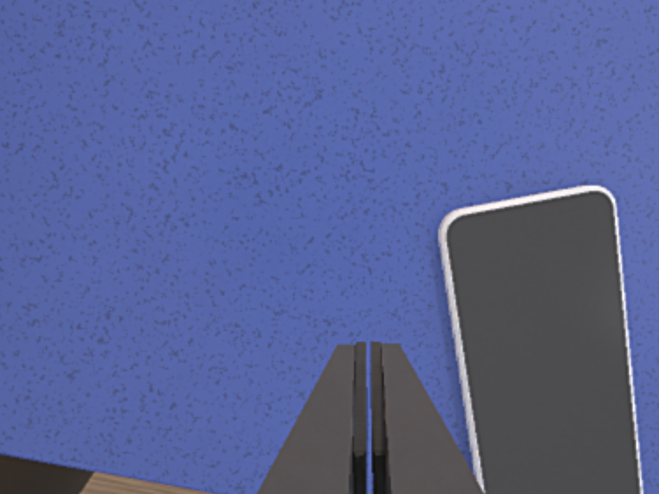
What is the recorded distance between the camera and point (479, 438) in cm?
27.2

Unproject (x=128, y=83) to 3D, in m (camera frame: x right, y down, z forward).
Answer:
(-0.077, -0.063, 0.255)

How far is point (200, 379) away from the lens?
10.71 inches

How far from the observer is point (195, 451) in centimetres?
27.6

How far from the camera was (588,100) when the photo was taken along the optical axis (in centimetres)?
26.3

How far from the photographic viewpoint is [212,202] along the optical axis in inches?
10.34

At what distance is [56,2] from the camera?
25.1 centimetres

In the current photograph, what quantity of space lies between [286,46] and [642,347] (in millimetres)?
205

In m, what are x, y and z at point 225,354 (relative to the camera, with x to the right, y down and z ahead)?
(-0.044, 0.046, 0.271)

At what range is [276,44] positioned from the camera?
0.839ft

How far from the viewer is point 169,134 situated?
25.8 centimetres
